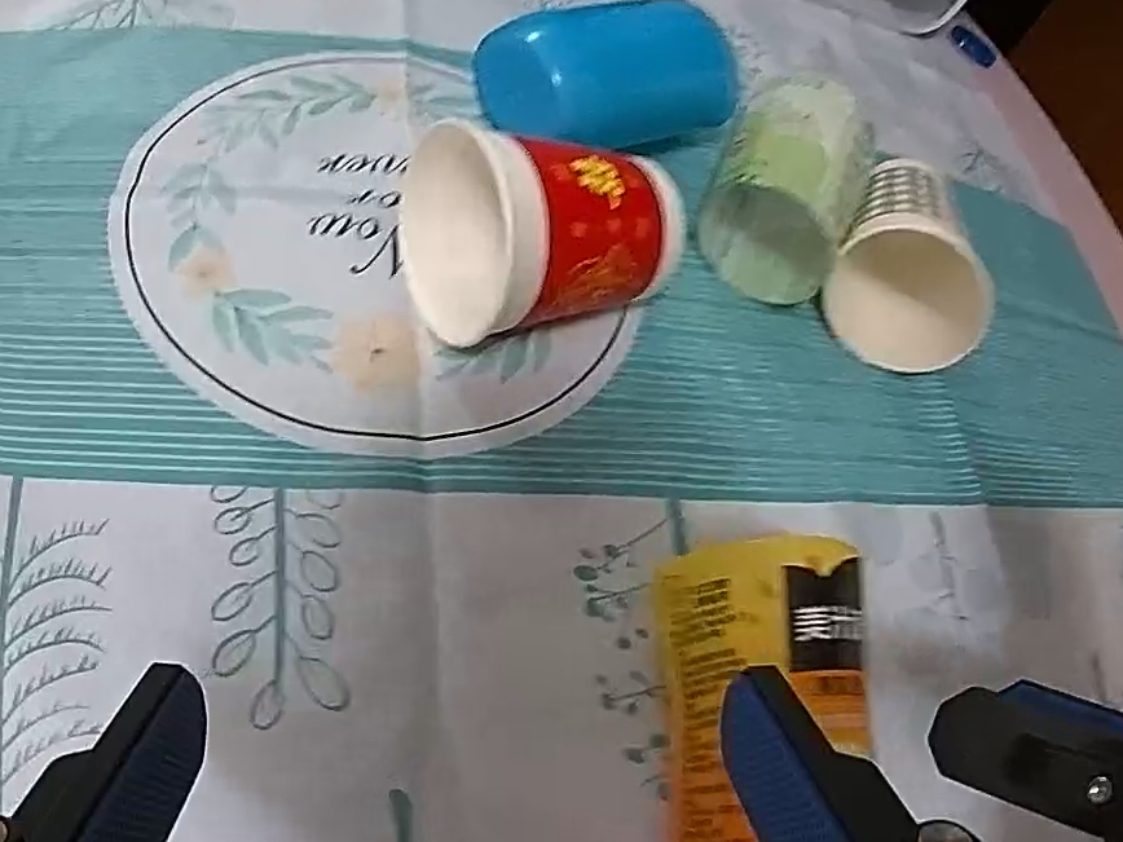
Question: checking depth order, the red paper cup at (519, 232) or the blue cup at (612, 74) nearer the camera? Use a full sentence.
Answer: The red paper cup at (519, 232) and the blue cup at (612, 74) differ in depth, and the closer of them is the red paper cup.

Question: What's the distance from my viewpoint to the green cup at (792, 173) (cm)? Use a full sentence.
Answer: The distance between the lens and the green cup at (792, 173) is 26 cm.

Question: How long is the red paper cup at (519, 232) in actual size (cm)? Use a full sentence.
Answer: The estimate for the length of the red paper cup at (519, 232) is 9 cm.

Question: depth from camera for the white checked paper cup at (907, 290)
[cm] Use a full sentence.
Answer: The camera sees the white checked paper cup at (907, 290) at a depth of 29 cm.

